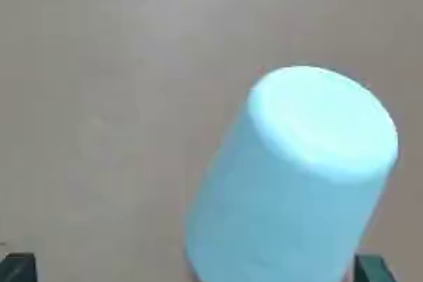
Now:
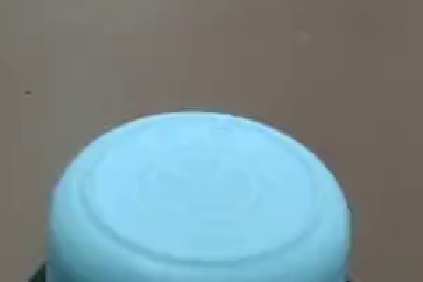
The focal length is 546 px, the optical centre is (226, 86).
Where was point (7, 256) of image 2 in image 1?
[44, 2]
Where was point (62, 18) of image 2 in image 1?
out of view
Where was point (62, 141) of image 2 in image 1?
out of view
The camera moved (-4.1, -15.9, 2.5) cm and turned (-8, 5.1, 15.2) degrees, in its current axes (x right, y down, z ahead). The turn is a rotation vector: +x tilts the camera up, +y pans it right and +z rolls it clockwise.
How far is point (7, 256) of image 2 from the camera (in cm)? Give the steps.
In image 1: (44, 2)
Lens distortion: small
With the camera's turn undone = (44, 2) rotated by (8, -5.1, -15.2) degrees = (-44, -21)
Disparity in y = -21 − 256 = -277 px
Pixels from centre = -21 − 86 = -107 px
Depth = (focal length × move down − pixels from centre × move ahead) / disparity = (546 × (-15.9) − (-107) × 2.5) / (-277) = (-8681.4 − (-267.5)) / (-277) = -8413.9 / (-277) = 30.4 cm
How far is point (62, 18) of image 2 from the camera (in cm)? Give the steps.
In image 1: out of view, so can't triangulate
Estimated depth ≈ 44.7 cm
